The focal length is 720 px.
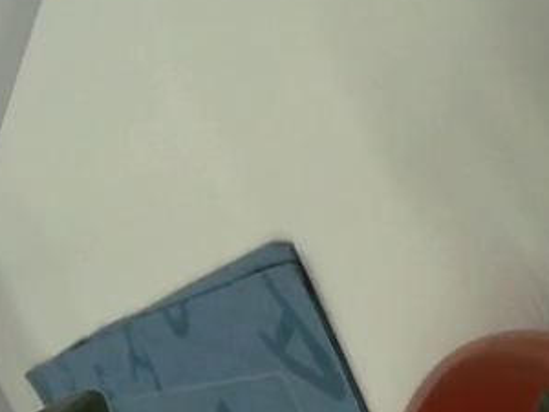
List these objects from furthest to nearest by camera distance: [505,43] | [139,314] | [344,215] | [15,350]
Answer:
[15,350]
[139,314]
[344,215]
[505,43]

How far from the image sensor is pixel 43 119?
48.0 centimetres

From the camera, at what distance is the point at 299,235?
28.7cm

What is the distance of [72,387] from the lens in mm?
659

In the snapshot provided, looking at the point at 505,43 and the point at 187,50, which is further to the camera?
the point at 187,50

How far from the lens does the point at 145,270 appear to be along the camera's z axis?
0.43m

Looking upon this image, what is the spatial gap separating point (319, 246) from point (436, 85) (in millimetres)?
91

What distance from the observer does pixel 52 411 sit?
0.12 metres

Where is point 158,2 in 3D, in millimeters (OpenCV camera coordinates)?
(-48, -84, 318)

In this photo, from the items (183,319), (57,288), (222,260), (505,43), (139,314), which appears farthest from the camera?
(57,288)

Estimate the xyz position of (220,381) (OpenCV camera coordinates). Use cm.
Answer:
(-2.9, 9.6, 38.8)

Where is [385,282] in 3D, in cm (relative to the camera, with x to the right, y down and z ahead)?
(3.9, 2.7, 25.1)

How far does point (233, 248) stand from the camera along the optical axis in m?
0.33

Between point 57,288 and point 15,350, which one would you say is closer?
point 57,288

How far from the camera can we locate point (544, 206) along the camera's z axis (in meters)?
0.19

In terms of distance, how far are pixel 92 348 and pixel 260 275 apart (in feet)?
0.96

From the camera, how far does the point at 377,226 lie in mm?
246

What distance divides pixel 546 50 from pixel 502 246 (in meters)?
0.06

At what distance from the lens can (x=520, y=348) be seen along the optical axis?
0.17m

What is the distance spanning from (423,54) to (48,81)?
30.0 cm

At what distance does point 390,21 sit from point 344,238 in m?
0.08

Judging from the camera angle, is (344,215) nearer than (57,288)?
Yes

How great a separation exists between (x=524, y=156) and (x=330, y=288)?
0.11m
